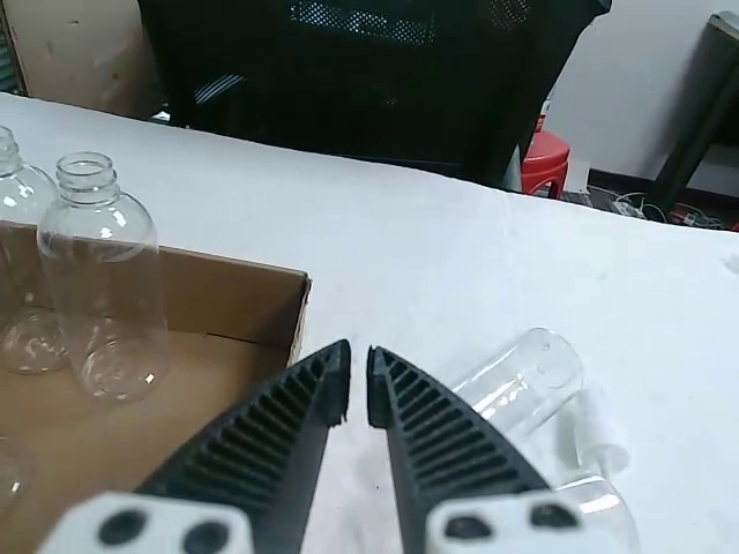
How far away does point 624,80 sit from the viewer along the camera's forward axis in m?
1.61

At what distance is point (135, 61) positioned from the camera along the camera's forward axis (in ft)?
3.85

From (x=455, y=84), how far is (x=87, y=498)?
468 mm

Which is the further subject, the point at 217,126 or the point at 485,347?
the point at 217,126

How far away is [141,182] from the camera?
389mm

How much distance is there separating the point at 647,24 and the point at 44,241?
1.75 metres

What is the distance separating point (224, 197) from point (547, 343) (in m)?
0.25

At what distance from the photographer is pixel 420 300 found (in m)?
0.33

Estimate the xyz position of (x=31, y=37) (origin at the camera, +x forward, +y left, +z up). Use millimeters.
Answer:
(894, 605, 415)

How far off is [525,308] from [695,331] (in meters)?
0.12

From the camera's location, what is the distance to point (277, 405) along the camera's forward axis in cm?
10.5

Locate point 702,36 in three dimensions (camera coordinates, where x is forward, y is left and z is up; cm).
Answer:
(151.4, -93.4, 70.3)

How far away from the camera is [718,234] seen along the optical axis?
458mm

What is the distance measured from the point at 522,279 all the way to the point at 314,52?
32.0 cm

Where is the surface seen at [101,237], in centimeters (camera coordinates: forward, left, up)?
(19.1, 10.3, 1.5)

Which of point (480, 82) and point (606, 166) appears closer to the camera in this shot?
point (480, 82)

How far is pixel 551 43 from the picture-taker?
477 mm

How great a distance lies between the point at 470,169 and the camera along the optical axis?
0.61 meters

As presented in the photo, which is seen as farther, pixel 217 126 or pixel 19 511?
pixel 217 126

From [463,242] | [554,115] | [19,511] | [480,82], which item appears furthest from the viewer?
[554,115]

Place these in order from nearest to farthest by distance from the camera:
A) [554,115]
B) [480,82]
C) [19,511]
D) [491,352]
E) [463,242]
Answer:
[19,511] → [491,352] → [463,242] → [480,82] → [554,115]

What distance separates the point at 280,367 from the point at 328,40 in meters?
0.37

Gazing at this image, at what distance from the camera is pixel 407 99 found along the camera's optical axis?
1.793ft
